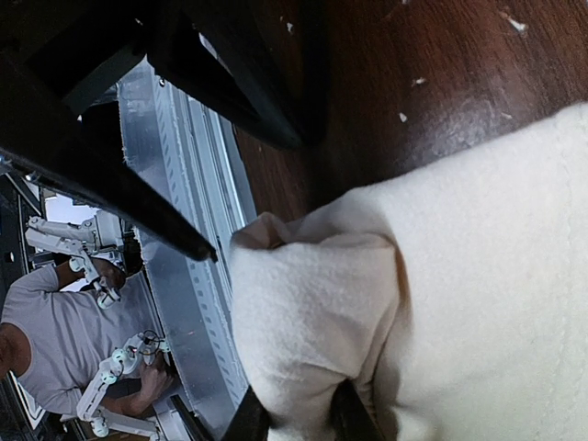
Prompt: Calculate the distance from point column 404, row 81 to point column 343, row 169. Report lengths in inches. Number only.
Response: 1.2

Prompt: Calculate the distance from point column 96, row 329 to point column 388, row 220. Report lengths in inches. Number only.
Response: 40.5

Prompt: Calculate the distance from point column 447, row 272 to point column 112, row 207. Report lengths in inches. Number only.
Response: 3.3

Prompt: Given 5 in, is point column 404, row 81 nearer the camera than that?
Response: Yep.

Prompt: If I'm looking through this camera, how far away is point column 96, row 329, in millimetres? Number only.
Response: 792

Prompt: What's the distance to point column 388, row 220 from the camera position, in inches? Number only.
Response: 2.9

